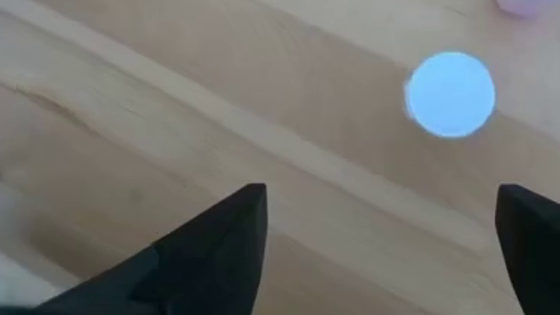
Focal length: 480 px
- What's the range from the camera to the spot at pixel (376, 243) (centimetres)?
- The depth is 21.5 cm.
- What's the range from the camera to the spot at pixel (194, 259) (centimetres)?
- The depth is 7.1 cm.
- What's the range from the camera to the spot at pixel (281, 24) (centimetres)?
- The depth is 21.7 cm.
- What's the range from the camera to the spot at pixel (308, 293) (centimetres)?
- The depth is 22.9 cm.
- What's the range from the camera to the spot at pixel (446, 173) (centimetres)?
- The depth is 20.0 cm.
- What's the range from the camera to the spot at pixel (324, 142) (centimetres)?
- The depth is 21.7 cm.
